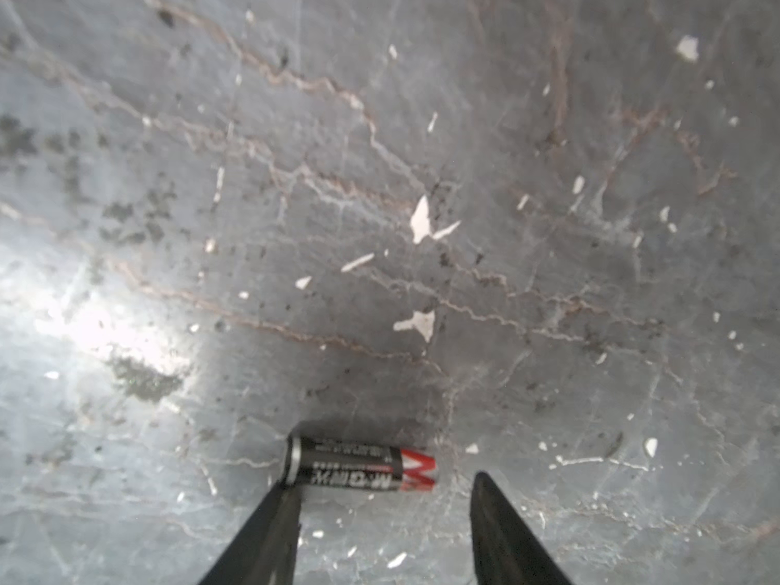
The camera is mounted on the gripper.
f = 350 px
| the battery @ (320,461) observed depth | 9 cm |
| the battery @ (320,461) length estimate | 4 cm |
